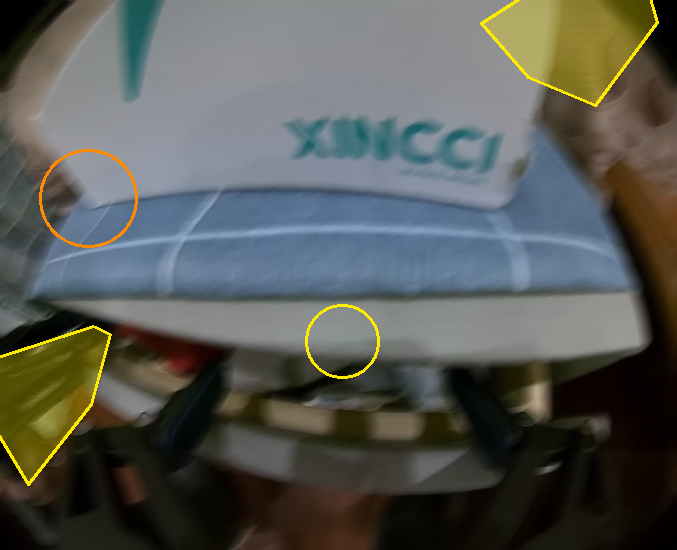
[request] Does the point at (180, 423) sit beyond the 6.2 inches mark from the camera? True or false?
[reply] False
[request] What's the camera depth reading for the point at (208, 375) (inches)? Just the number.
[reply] 3.7
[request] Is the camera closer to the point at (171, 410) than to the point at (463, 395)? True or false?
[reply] True
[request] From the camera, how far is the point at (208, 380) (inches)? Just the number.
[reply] 3.7
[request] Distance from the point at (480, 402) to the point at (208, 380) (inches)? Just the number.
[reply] 4.2
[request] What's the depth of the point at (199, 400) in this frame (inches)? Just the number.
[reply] 3.2
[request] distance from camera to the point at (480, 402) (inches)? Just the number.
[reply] 3.1
